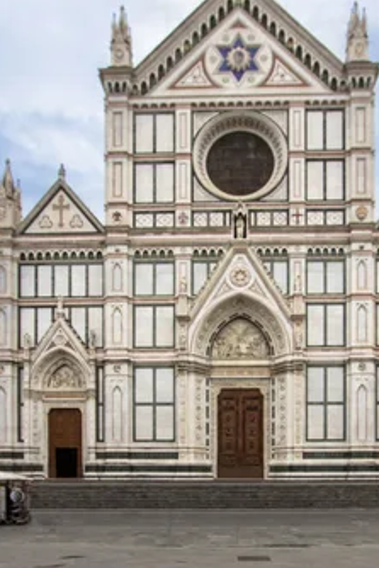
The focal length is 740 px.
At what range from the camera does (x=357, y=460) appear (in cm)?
3119

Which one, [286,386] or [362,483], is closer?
[362,483]

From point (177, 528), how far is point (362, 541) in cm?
510

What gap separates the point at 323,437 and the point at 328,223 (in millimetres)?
9651

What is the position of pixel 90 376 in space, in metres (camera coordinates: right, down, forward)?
(-4.42, 4.16, 33.01)

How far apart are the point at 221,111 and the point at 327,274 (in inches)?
358

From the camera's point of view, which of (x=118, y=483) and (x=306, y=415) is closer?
(x=118, y=483)

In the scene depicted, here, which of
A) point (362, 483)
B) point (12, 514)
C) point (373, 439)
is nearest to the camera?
point (12, 514)

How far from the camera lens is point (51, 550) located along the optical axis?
1411cm

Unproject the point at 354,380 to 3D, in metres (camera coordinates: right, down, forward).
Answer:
(7.23, 4.20, 31.80)

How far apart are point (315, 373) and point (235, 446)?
16.2 ft

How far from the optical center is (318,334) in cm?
3277

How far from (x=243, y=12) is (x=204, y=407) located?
61.2ft

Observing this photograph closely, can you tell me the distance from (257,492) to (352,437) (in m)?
8.34

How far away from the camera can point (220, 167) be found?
115 ft

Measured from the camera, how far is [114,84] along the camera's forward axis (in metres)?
34.9

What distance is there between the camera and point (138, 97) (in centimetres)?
3507

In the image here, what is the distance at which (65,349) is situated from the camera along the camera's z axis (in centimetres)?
3317

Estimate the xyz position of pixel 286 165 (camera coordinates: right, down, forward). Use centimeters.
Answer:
(446, -540, 3403)

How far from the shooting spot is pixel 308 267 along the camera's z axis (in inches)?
1310

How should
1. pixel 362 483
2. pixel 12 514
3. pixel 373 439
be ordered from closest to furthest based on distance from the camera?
pixel 12 514 → pixel 362 483 → pixel 373 439

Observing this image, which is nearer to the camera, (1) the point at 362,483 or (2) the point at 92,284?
(1) the point at 362,483

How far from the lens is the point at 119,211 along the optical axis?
33894 mm
